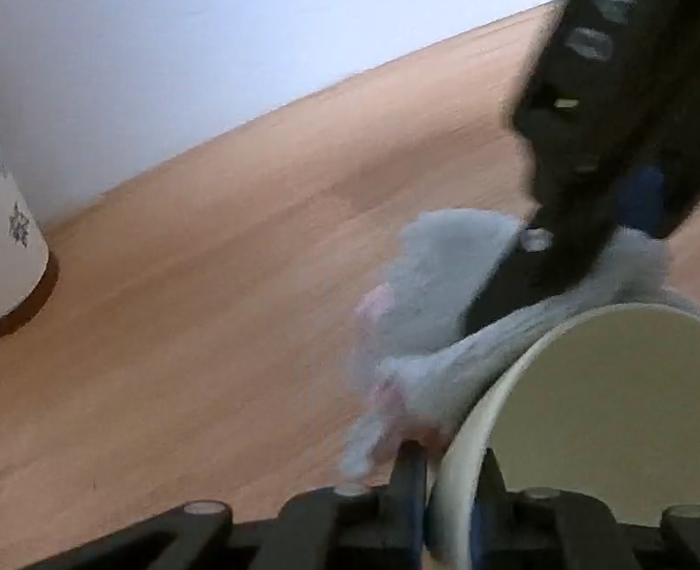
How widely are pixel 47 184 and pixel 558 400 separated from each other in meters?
0.324

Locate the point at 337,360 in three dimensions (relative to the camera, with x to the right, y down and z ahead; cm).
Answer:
(-0.5, 3.0, 27.2)

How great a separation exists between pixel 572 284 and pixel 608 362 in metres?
0.020

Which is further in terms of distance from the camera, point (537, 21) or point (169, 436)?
point (537, 21)

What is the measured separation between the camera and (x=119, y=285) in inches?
13.09

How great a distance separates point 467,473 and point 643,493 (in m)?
0.076

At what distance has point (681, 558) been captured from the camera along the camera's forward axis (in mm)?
77

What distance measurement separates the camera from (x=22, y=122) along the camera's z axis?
13.36 inches

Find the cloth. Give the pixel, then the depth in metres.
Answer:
(439,308), 0.171 metres

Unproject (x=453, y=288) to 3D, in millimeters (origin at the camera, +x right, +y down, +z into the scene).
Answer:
(26, 1, 173)

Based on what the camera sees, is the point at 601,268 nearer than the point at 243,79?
Yes

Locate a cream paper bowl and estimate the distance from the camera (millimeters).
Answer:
[640,436], 152 millimeters

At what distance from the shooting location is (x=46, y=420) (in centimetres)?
28.3

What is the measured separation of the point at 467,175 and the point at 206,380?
0.159m

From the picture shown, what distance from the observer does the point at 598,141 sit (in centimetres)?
11.2

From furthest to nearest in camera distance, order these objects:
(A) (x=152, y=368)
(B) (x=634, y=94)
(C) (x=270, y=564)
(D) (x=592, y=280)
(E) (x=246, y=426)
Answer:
(A) (x=152, y=368), (E) (x=246, y=426), (D) (x=592, y=280), (B) (x=634, y=94), (C) (x=270, y=564)

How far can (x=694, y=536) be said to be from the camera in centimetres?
7.7

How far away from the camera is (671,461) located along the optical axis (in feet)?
0.499

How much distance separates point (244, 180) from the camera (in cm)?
36.8
